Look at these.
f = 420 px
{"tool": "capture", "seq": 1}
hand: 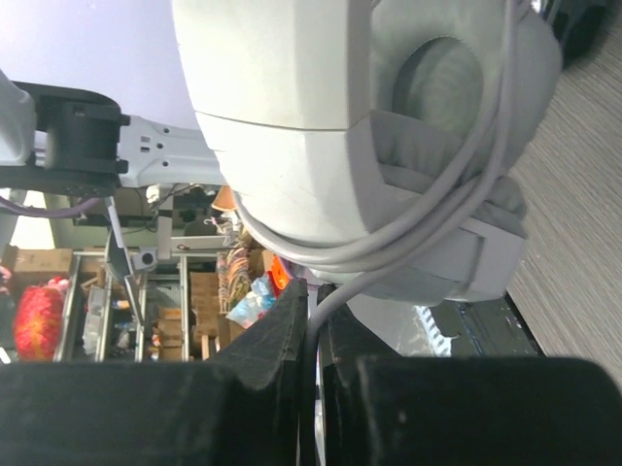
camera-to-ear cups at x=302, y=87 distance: 8.0 centimeters
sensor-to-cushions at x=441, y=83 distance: 19.5 centimeters
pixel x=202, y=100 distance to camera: 9.1 centimeters
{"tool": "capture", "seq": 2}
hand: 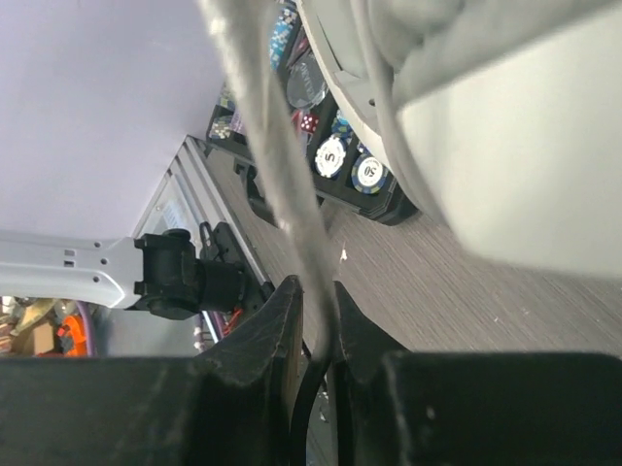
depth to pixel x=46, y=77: 57.1 centimeters
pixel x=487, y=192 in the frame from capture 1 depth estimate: 11.4 centimeters
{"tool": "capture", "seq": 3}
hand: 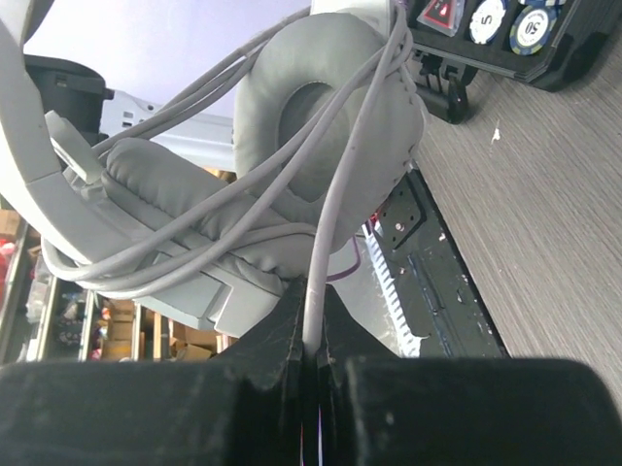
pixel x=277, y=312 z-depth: 10.8 centimeters
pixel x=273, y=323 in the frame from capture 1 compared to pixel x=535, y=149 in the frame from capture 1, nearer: pixel x=273, y=323 in the frame from capture 1
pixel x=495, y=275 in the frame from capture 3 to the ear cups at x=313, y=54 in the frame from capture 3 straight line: 29.2 centimeters
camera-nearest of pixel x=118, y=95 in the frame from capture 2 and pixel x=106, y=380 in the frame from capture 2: pixel x=106, y=380 in the frame from capture 2
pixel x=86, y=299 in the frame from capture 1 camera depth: 383.6 centimeters
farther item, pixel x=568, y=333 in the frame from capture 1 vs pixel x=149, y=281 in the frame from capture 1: pixel x=149, y=281 in the frame from capture 1
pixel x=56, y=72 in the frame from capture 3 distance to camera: 39.4 centimeters
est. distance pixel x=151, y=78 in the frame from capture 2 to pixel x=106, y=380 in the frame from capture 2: 68.7 centimeters
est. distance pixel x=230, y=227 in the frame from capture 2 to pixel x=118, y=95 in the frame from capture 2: 26.7 centimeters
